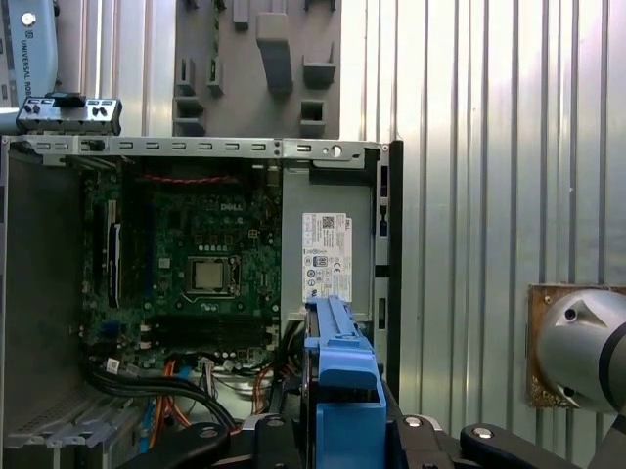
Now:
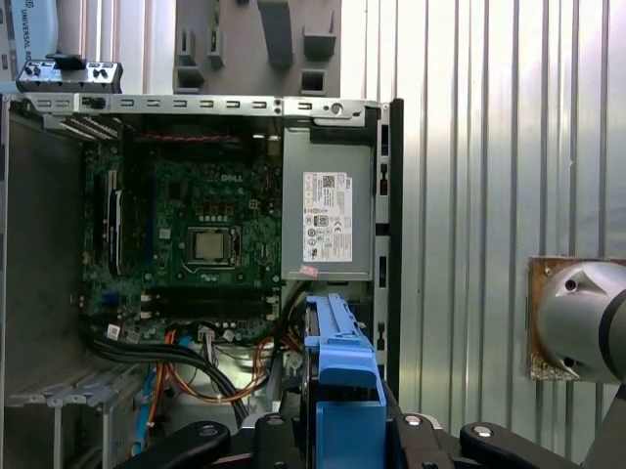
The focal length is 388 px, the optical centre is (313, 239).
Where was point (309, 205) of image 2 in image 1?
[308, 246]
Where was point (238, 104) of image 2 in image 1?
[237, 146]
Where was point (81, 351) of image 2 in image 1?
[81, 380]
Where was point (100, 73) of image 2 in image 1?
[99, 111]
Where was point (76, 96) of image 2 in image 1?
[75, 139]
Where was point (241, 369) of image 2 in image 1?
[240, 397]
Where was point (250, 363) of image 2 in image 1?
[250, 392]
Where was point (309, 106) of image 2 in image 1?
[308, 148]
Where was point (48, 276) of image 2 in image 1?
[47, 309]
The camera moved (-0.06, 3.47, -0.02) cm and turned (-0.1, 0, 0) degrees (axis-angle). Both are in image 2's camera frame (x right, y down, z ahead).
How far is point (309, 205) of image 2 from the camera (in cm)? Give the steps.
Same point in image 1: (308, 246)
Lens distortion: small
Corrected for the turn = (308, 246) rotated by (0.1, 0, 0) degrees = (308, 245)
Disparity in y = 245 − 205 = 40 px
Pixels from centre = 245 − 239 = 6 px
Depth = (focal length × move down − pixels from centre × move ahead) ÷ disparity = (388 × 3.47 − 6 × (-0.02)) ÷ 40 = (1346.36 − (-0.12)) ÷ 40 = 1346.48 ÷ 40 = 33.7 cm
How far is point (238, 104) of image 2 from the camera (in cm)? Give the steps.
Same point in image 1: (237, 146)
Lens distortion: small
Corrected for the turn = (237, 146) rotated by (0.1, 0, 0) degrees = (237, 145)
Disparity in y = 145 − 104 = 41 px
Pixels from centre = 145 − 239 = -94 px
Depth = (focal length × move down − pixels from centre × move ahead) ÷ disparity = (388 × 3.47 − (-94) × (-0.02)) ÷ 41 = (1346.36 − 1.88) ÷ 41 = 1344.48 ÷ 41 = 32.8 cm
